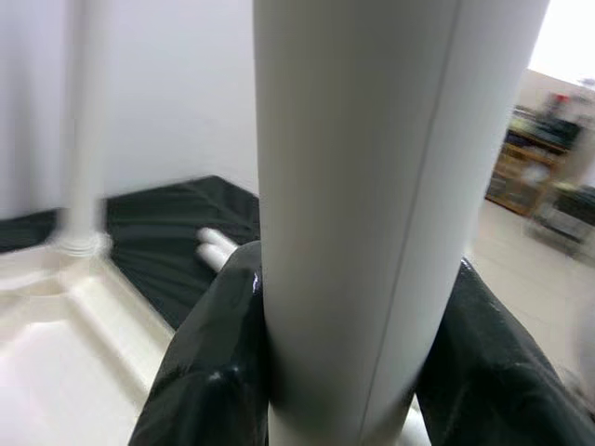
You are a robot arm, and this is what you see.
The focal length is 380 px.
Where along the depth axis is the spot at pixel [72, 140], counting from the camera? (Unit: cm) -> ~40.9cm.
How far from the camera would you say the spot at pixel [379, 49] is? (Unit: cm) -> ~4.8cm.
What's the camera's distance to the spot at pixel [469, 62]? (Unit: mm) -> ~49mm.
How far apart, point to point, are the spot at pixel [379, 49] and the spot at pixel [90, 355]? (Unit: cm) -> ~40.0cm.
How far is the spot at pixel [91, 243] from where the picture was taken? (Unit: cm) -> ~44.6cm.
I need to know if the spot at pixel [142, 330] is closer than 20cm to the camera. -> No.
